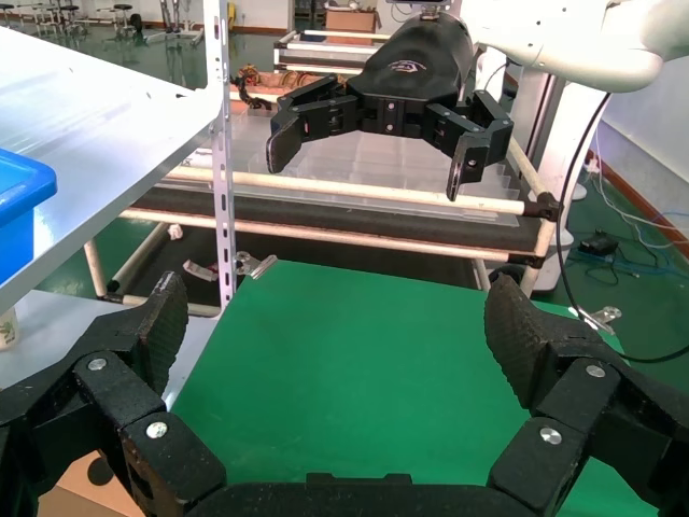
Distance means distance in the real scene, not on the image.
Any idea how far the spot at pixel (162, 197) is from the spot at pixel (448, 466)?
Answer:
Approx. 81.8 cm
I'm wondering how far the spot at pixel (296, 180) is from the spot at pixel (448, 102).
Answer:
Approx. 70.4 cm
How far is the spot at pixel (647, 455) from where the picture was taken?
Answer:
Approx. 10.3 cm
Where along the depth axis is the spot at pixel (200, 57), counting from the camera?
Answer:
Approx. 490.7 cm
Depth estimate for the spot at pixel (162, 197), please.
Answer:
Approx. 102.7 cm
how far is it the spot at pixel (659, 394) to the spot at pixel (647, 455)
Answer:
Approx. 1.3 cm
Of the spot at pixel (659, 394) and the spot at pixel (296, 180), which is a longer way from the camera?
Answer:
The spot at pixel (296, 180)
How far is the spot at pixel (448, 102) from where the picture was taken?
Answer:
Approx. 30.8 cm
